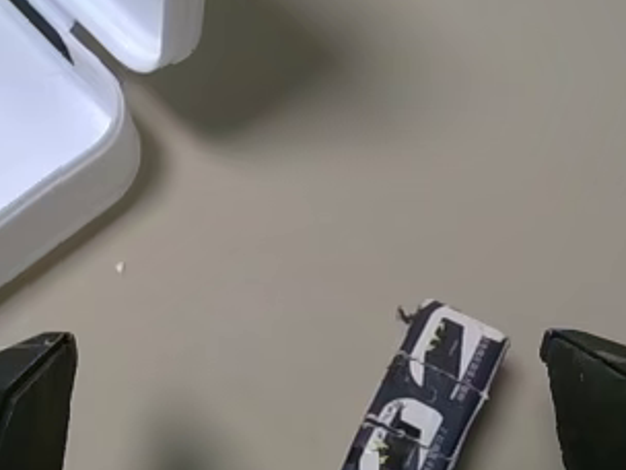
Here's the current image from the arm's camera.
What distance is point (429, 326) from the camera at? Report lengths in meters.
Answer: 0.145 m
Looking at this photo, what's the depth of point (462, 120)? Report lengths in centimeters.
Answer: 18.2 cm
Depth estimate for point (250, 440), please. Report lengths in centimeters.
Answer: 14.7 cm
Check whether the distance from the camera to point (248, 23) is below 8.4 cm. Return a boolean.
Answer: false
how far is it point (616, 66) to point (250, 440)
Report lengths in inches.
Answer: 4.6 in
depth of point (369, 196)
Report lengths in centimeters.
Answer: 17.3 cm
